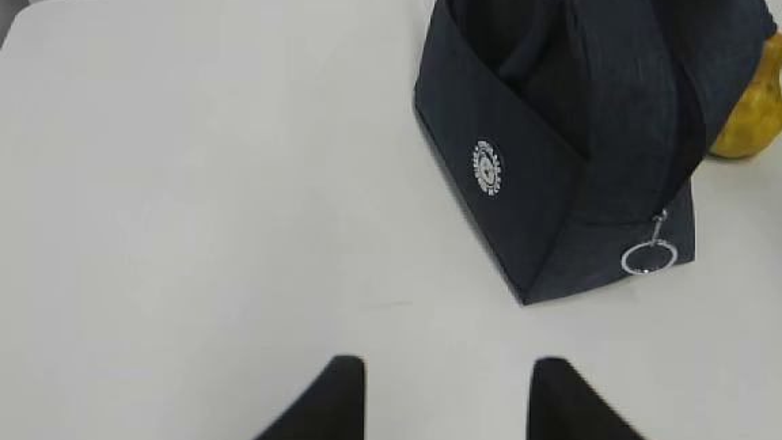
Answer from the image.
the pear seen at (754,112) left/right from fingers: right: 7.3 inches
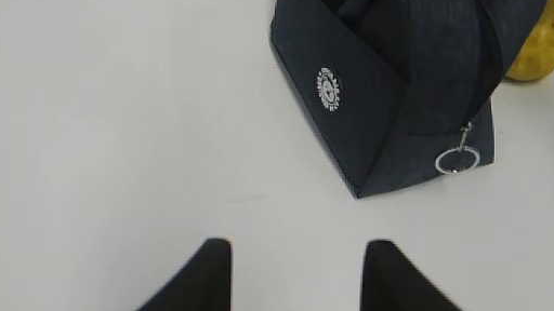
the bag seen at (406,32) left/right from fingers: right: 2.3 inches
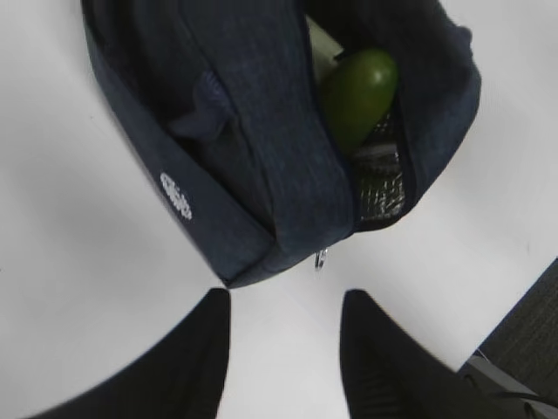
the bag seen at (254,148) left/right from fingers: left: 0.5 inches
